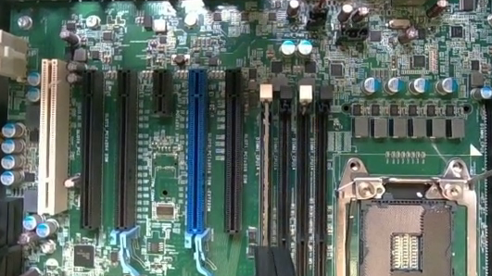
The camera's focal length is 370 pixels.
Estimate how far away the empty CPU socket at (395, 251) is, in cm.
20.1
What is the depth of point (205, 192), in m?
0.209
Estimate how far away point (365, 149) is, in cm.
20.5
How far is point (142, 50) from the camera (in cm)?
21.4
